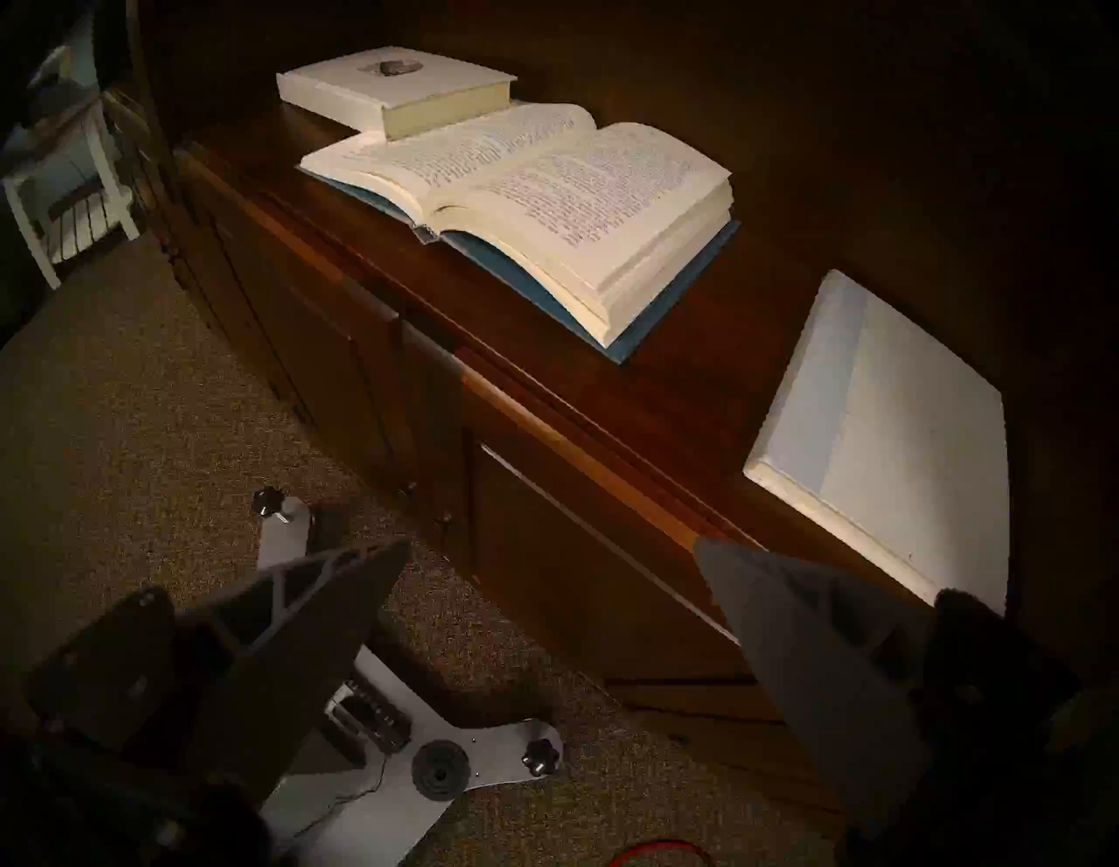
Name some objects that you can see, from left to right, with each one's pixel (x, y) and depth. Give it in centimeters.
1. dark wooden cabinet: [172, 218], 54.8 cm
2. dark wooden cabinet: [184, 278], 82.7 cm
3. dark wooden cabinet: [205, 254], 53.2 cm
4. dark wooden cabinet: [324, 364], 45.6 cm
5. closed white book: [392, 93], 33.4 cm
6. dark wooden cabinet: [434, 446], 39.3 cm
7. dark wooden cabinet: [565, 581], 41.7 cm
8. open book: [604, 220], 26.9 cm
9. dark wooden cabinet: [658, 543], 24.9 cm
10. dark wooden cabinet: [743, 701], 33.8 cm
11. dark wooden cabinet: [766, 755], 42.2 cm
12. closed white book: [877, 432], 24.9 cm

